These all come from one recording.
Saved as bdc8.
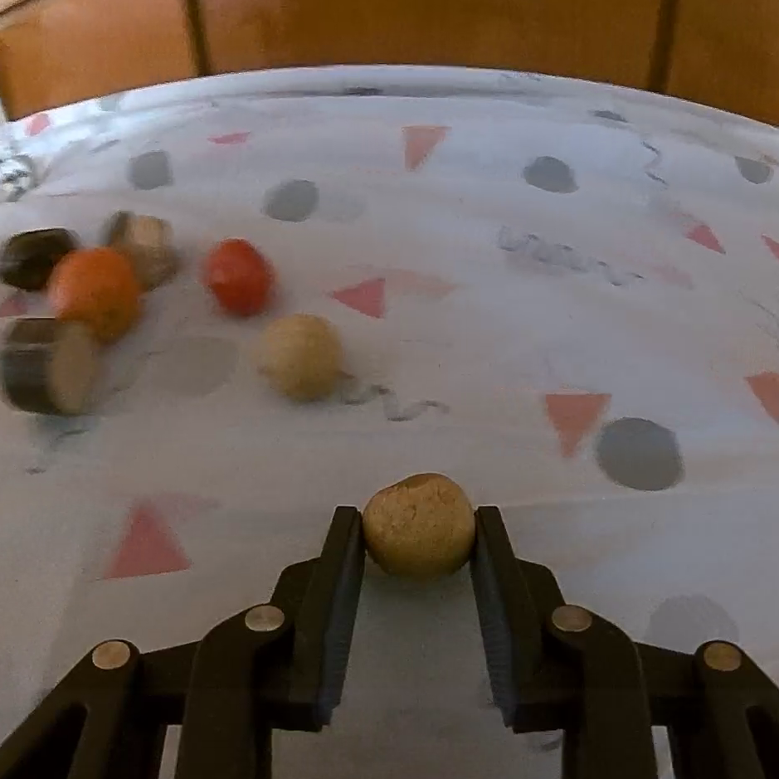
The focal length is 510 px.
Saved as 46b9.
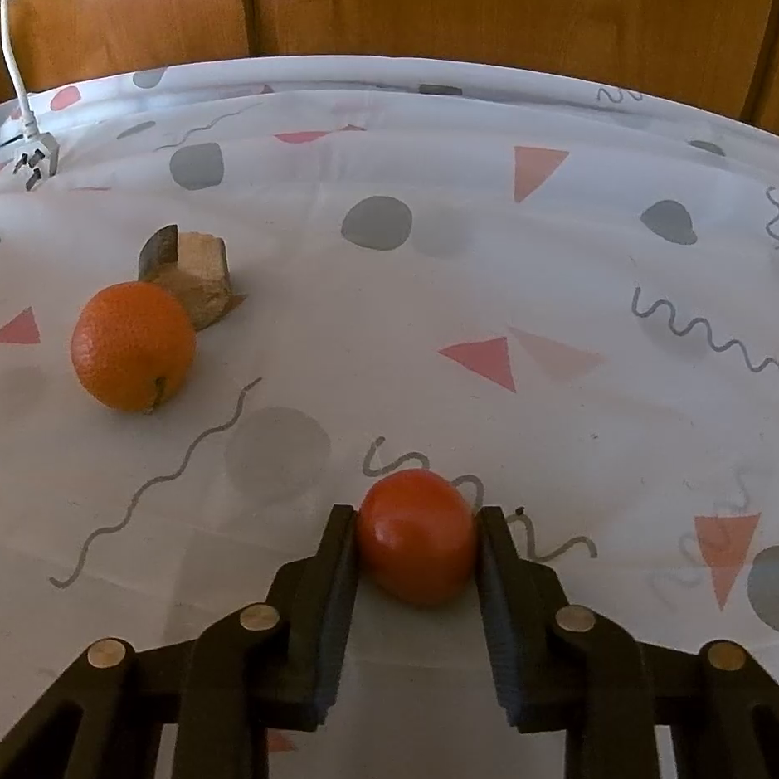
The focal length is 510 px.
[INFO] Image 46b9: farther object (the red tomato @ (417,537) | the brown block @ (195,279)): brown block
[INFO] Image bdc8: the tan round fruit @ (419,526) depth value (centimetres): 11
